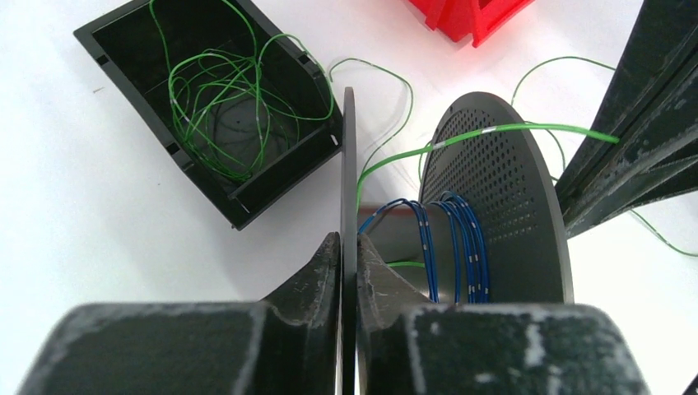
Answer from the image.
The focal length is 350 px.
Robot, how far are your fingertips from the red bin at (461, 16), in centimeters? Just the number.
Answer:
29.6
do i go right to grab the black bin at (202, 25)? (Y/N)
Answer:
N
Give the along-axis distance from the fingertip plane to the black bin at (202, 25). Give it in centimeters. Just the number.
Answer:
23.6
